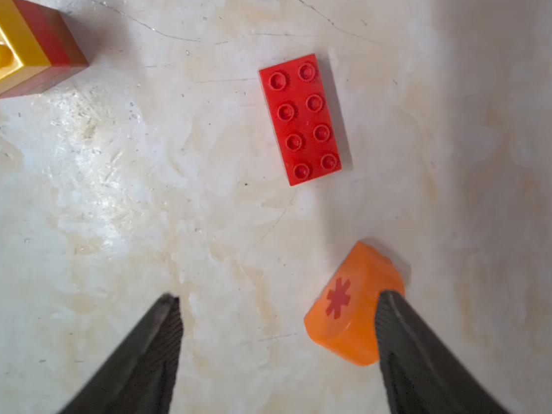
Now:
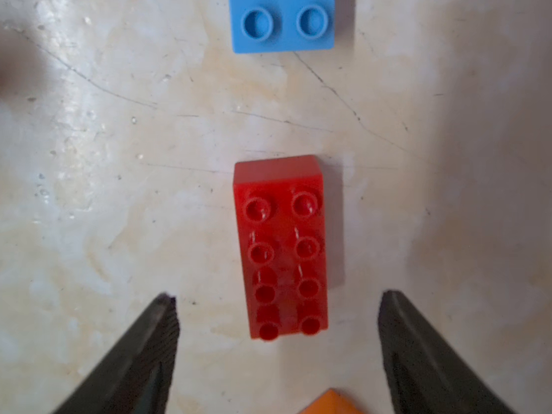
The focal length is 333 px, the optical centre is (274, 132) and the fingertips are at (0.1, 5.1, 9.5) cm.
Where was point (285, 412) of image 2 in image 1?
[328, 268]
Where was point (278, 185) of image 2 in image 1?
[287, 63]
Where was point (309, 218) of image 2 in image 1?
[312, 80]
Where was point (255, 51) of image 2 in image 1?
out of view
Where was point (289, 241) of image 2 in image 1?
[302, 100]
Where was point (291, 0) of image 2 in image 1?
out of view
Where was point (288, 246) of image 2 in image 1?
[302, 104]
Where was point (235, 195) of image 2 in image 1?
[261, 79]
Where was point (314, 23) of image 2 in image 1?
out of view
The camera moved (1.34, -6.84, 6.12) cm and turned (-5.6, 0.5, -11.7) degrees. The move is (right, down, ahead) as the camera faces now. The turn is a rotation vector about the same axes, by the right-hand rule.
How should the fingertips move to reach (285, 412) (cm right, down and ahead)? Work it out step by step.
Match in image 1: (328, 268)
Lens distortion: small
With the camera's turn undone = (328, 268) rotated by (5.6, -0.5, 11.7) degrees = (299, 239)
Disparity in y = 239 - 412 = -173 px
Pixels from centre = 239 - 132 = 107 px
Depth = (focal length * move down - pixels from centre * move ahead) / disparity = (333 * (-6.84) - 107 * 6.12) / (-173) = (-2277.72 - 654.84) / (-173) = -2932.56 / (-173) = 17.0 cm
Right of the camera ~ 0.5 cm
Down from the camera ~ 13.4 cm
From the fingertips = (right, down, depth) - fingertips = (0.5, 13.4, 17.0) - (0.1, 5.1, 9.5) = (0.4, 8.3, 7.5) cm
Between the fingers? no
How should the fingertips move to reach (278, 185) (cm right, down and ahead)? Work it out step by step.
Match in image 1: (287, 63)
Lens distortion: small
With the camera's turn undone = (287, 63) rotated by (5.6, -0.5, 11.7) degrees = (302, 32)
Disparity in y = 32 - 185 = -153 px
Pixels from centre = 32 - 132 = -100 px
Depth = (focal length * move down - pixels from centre * move ahead) / disparity = (333 * (-6.84) - (-100) * 6.12) / (-153) = (-2277.72 - (-612)) / (-153) = -1665.72 / (-153) = 10.9 cm
Right of the camera = (x - centre x) * depth / focal length = (278 - 274) * 10.9 / 333 = 0.1 cm
Down from the camera = (y - centre y) * depth / focal length = (185 - 132) * 10.9 / 333 = 1.7 cm
From the fingertips = (right, down, depth) - fingertips = (0.1, 1.7, 10.9) - (0.1, 5.1, 9.5) = (0.0, -3.4, 1.4) cm
Between the fingers? no
